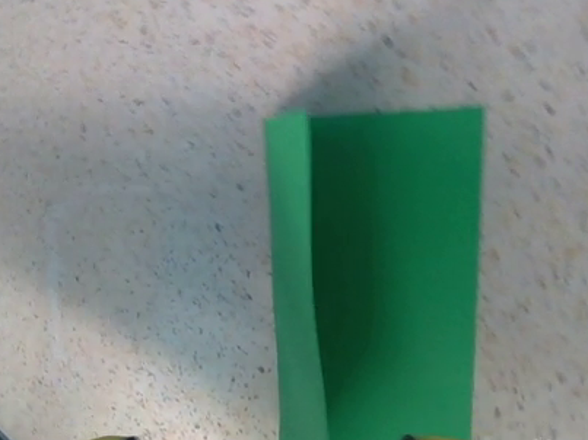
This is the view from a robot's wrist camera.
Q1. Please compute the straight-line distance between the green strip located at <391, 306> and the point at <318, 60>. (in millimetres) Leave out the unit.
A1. 105

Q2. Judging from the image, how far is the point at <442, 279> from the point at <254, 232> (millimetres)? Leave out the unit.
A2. 97

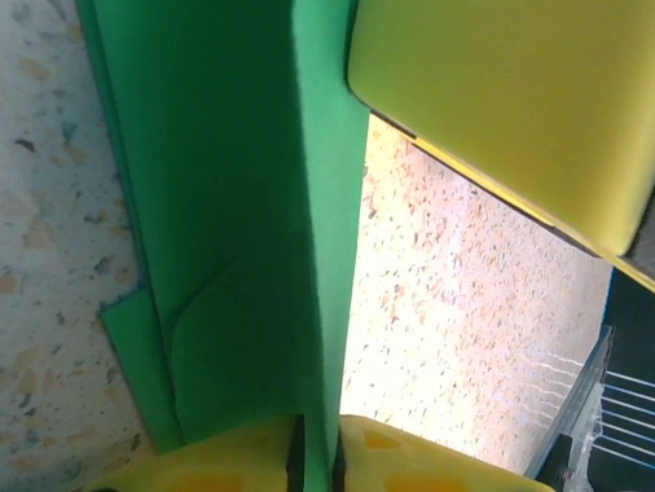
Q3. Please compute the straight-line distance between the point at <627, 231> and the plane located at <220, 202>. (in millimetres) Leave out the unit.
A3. 52

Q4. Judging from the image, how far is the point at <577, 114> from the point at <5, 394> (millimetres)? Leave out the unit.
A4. 74

